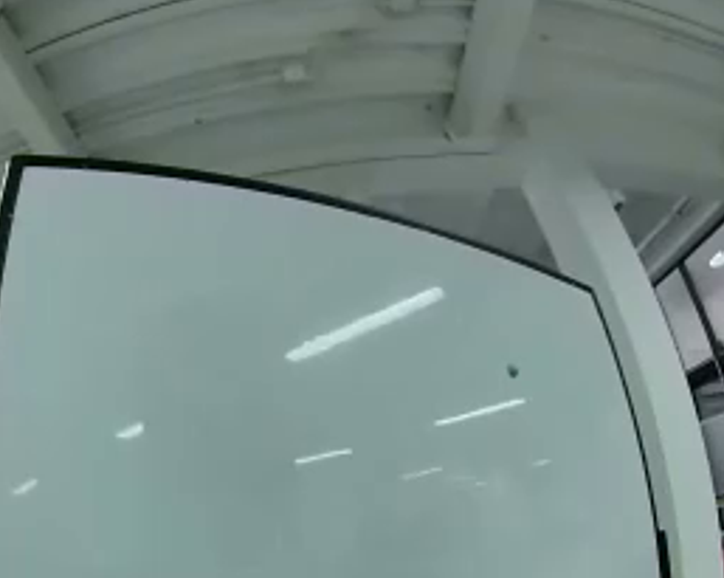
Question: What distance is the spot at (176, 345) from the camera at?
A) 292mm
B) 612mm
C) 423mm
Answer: C) 423mm

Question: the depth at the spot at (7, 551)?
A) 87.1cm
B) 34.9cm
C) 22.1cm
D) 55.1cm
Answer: C) 22.1cm

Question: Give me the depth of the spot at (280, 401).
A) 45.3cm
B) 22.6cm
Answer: A) 45.3cm

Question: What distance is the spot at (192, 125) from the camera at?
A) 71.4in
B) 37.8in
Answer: A) 71.4in

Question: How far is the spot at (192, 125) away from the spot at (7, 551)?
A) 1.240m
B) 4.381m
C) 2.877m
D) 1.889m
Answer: D) 1.889m

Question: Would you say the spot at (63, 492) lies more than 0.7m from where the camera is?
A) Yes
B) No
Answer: B) No

